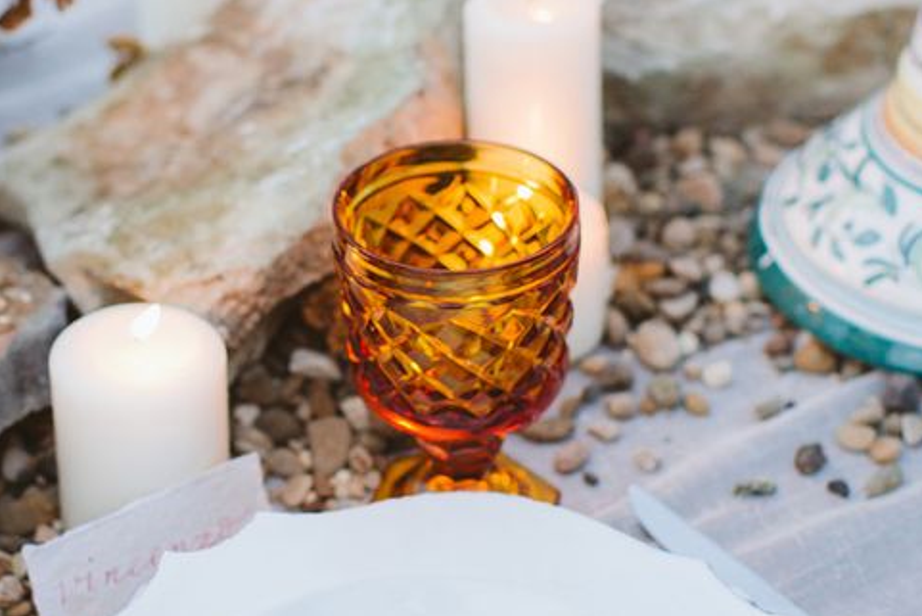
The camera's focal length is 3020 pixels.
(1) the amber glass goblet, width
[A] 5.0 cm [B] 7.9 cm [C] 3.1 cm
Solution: [B]
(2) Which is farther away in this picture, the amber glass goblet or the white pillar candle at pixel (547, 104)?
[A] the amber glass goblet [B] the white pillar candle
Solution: [B]
